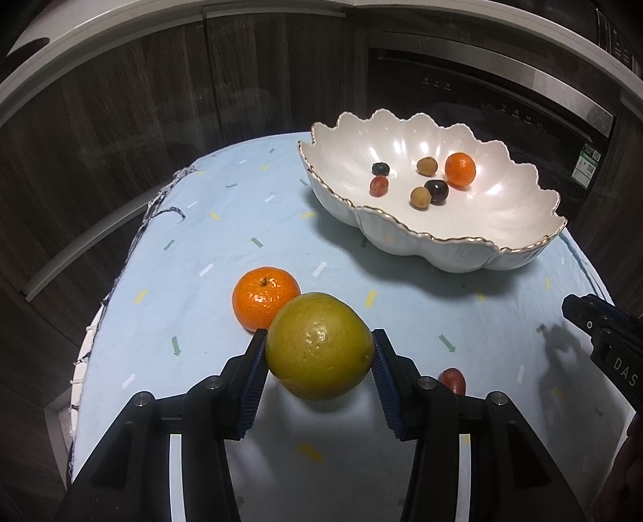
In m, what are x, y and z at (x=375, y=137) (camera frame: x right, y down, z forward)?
(0.074, -0.169, 0.310)

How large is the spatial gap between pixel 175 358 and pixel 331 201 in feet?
0.533

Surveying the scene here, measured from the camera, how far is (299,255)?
0.705 ft

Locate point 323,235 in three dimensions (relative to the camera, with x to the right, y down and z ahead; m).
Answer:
(0.002, -0.024, 0.232)

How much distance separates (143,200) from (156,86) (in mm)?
229

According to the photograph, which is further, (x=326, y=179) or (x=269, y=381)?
(x=326, y=179)

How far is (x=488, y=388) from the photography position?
12.8cm

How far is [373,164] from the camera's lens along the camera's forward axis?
29.4cm

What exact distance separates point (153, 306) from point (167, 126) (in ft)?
1.234

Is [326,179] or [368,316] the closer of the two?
[368,316]

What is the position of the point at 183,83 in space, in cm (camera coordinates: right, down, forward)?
(-24.9, -32.9, 32.8)

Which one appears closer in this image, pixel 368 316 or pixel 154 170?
pixel 368 316

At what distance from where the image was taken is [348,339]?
9.1 centimetres

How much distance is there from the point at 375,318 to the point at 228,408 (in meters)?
0.128

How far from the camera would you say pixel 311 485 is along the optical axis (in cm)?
9.7

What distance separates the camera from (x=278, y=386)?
140mm

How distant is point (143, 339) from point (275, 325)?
136 millimetres

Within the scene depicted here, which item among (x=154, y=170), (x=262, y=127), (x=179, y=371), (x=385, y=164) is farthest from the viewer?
(x=262, y=127)

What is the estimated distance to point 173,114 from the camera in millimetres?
354

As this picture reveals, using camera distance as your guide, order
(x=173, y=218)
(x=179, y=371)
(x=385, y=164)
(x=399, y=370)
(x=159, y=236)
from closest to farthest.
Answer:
(x=399, y=370)
(x=179, y=371)
(x=159, y=236)
(x=173, y=218)
(x=385, y=164)

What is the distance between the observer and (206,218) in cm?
25.3

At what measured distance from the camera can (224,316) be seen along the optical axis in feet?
0.569

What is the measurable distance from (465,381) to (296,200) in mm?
233
